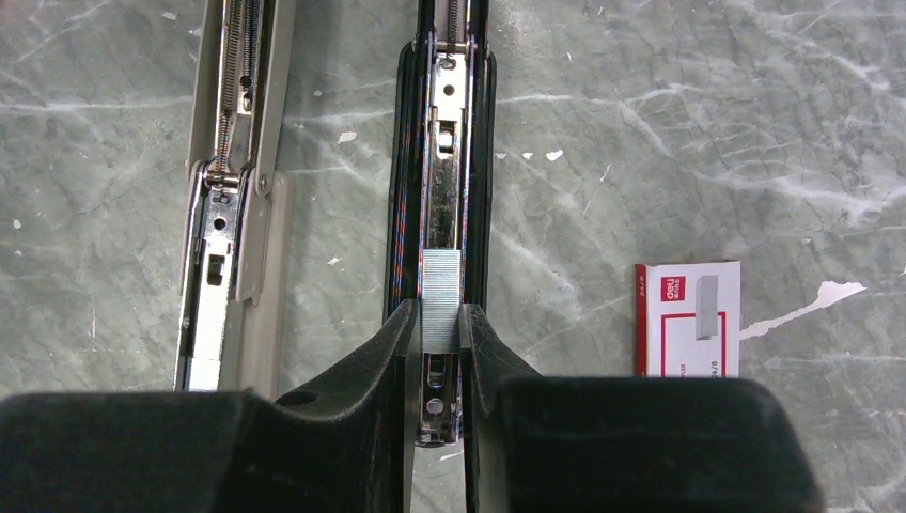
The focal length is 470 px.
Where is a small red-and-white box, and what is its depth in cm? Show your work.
Pixel: (687, 293)
Endpoints: (637, 319), (739, 319)
Size in pixels = 739 - 637 = 102 px
True size ≈ 4.1 cm
Distance from the camera = focal length * true size / size in pixels = 470 * 4.1 / 102 = 18.9 cm
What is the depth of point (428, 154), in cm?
15.8
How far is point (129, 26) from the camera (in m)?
0.174
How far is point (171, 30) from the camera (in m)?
0.175
